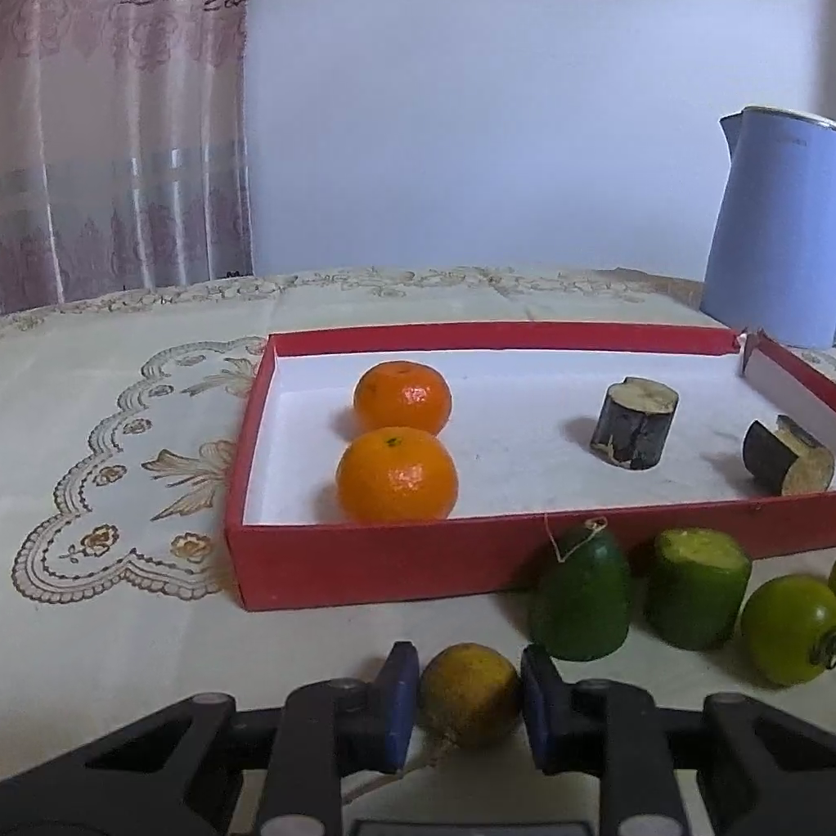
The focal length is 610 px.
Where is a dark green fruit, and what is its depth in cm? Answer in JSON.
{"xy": [582, 594], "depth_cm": 17.5}
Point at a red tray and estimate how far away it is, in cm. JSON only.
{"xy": [528, 472], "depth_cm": 27.2}
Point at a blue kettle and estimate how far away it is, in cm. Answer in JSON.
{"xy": [783, 253], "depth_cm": 48.2}
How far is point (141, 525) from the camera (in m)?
0.224
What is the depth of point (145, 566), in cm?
20.4
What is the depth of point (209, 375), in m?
0.358
